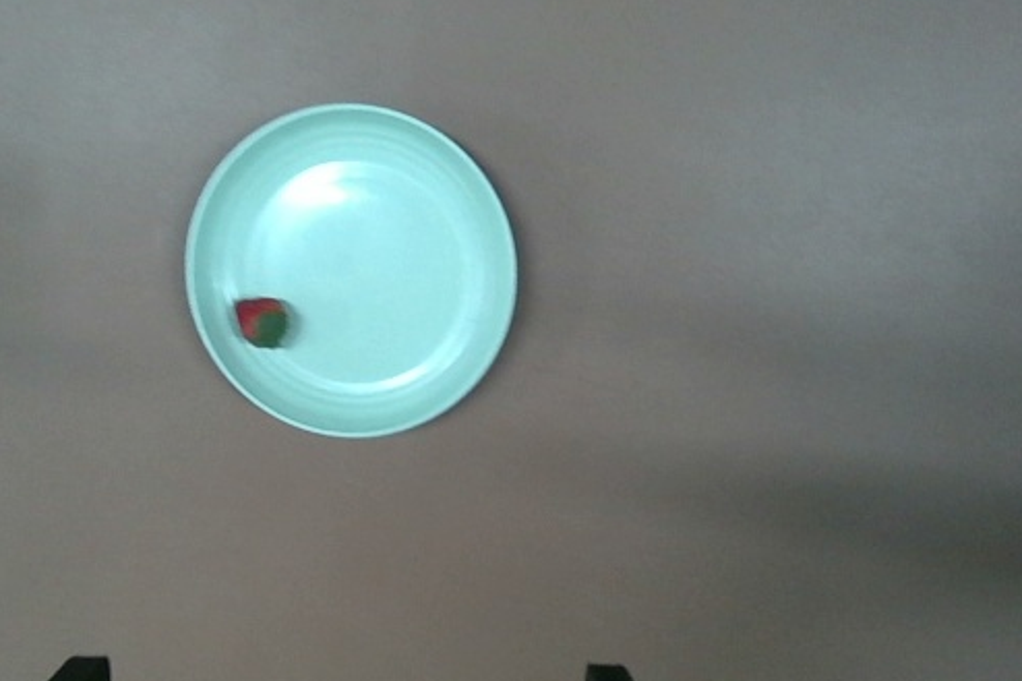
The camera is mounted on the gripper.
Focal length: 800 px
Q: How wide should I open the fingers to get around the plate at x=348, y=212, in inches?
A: 7.9
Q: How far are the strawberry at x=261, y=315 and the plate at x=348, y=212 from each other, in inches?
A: 3.3
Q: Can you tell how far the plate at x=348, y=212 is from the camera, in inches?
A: 19.4
